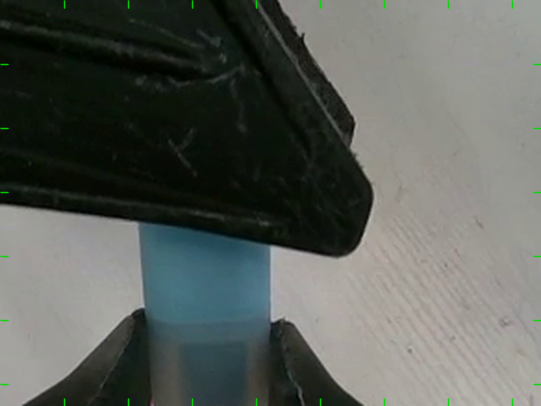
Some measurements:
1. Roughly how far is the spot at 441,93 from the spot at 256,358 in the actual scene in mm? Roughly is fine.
186 millimetres
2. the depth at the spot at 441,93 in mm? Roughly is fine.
300 millimetres
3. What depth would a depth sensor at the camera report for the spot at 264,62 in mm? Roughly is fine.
106 millimetres
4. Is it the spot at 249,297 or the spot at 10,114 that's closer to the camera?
The spot at 10,114
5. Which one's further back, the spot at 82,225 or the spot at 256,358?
The spot at 82,225
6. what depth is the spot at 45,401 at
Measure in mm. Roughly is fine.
96 millimetres
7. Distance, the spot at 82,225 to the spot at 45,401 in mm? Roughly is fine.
216 millimetres
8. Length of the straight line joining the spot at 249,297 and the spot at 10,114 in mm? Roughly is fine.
57 millimetres
